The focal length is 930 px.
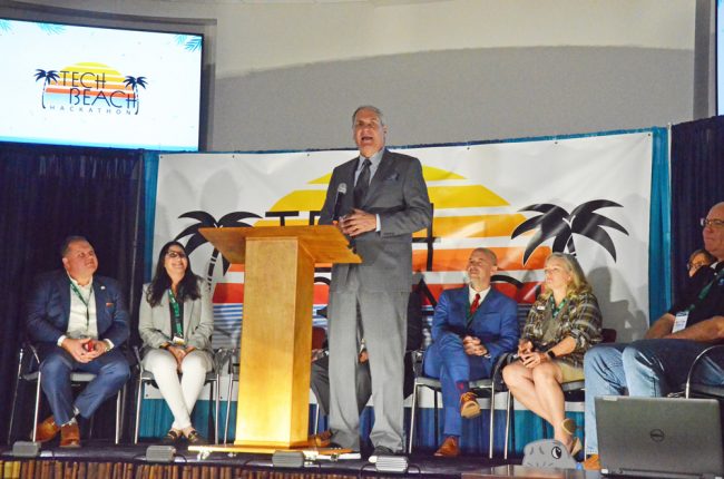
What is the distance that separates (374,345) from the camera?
171 inches

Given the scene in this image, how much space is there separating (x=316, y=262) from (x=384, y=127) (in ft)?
2.73

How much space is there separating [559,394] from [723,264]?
1.10 metres

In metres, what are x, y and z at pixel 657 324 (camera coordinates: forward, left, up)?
(4.58, -1.45, -0.42)

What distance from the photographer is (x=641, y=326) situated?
5457 millimetres

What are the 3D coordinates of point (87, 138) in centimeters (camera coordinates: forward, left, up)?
(670, 197, 72)

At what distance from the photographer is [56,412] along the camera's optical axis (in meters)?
5.22

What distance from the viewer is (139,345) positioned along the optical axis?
6.33m

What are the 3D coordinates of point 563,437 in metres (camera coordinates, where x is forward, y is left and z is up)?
(4.69, -1.01, -0.99)

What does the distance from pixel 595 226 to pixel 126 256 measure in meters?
3.18

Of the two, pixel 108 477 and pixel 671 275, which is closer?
pixel 108 477

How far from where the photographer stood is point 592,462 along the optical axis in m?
4.09

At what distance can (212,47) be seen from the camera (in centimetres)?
699

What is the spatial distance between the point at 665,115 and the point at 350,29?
7.62 ft

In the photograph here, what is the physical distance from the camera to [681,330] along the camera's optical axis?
4254 millimetres

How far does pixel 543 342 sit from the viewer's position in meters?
5.20

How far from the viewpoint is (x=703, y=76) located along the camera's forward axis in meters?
5.91

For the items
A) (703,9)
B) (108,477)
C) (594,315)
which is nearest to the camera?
(108,477)

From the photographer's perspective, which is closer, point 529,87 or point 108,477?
point 108,477

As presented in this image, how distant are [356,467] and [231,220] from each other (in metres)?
2.95

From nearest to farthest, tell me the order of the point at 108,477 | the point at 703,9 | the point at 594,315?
the point at 108,477
the point at 594,315
the point at 703,9

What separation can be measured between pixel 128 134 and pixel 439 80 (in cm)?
227

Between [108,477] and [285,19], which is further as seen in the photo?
[285,19]
